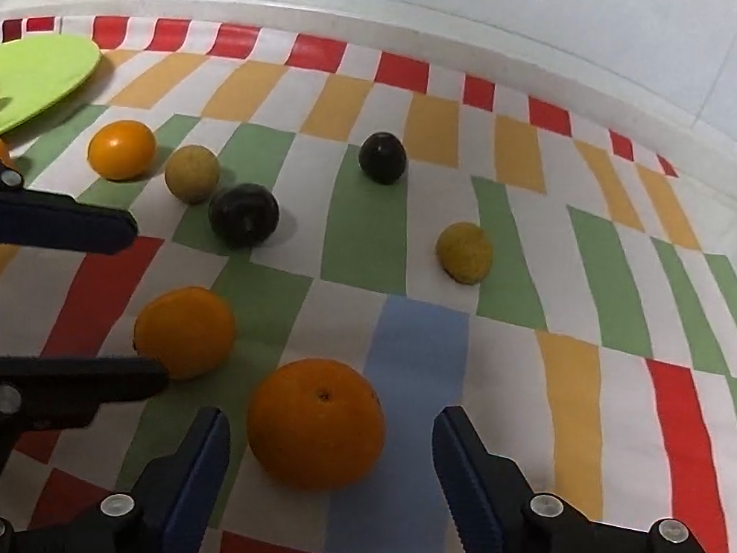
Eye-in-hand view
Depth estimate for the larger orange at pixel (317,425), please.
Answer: 12.0 cm from the camera.
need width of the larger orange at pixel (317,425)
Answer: Close to 3.9 cm.
